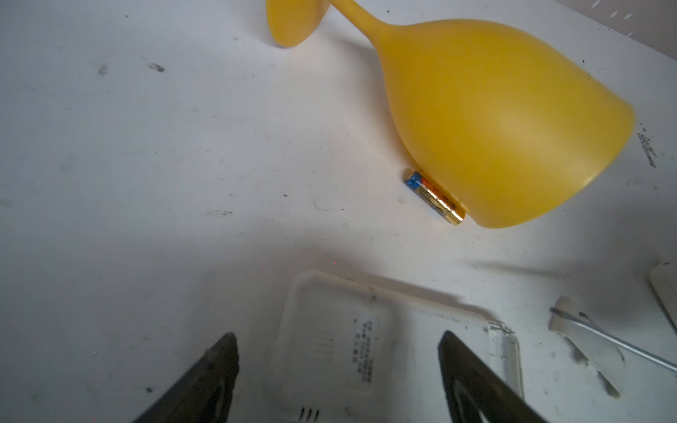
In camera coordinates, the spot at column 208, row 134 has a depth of 126 millimetres.
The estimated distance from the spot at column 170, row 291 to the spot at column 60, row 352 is 37 millimetres.
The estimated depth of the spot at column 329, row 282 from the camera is 109 millimetres.
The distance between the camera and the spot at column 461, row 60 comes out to 104 millimetres.
